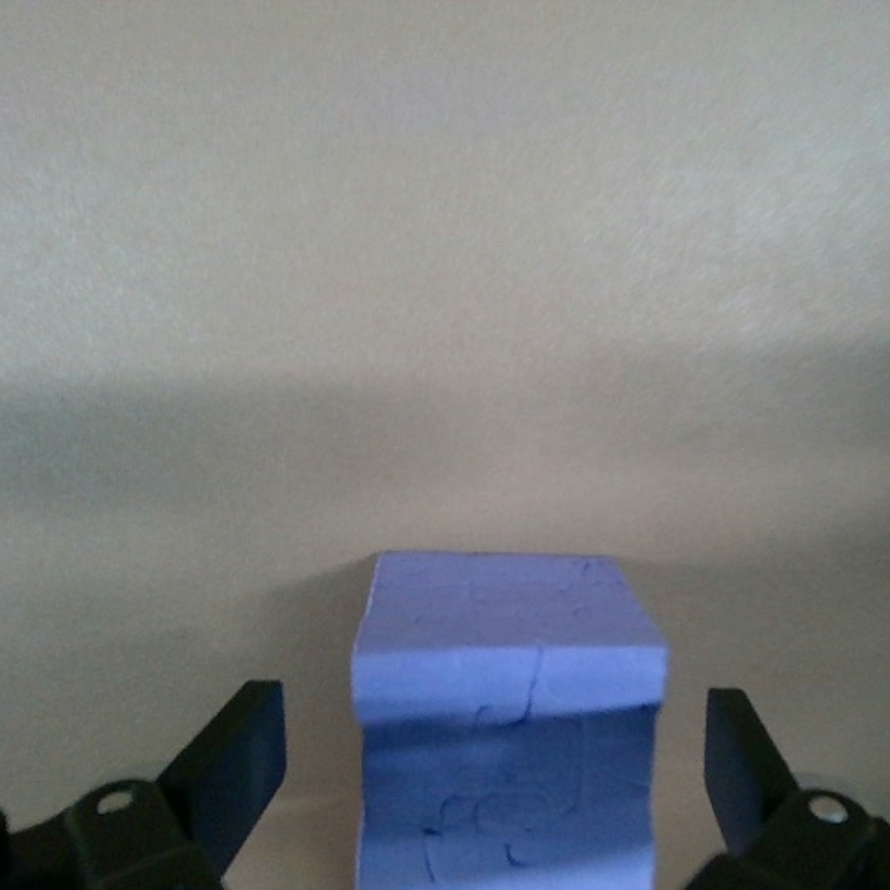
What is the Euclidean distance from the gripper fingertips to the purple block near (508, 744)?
about 30 millimetres
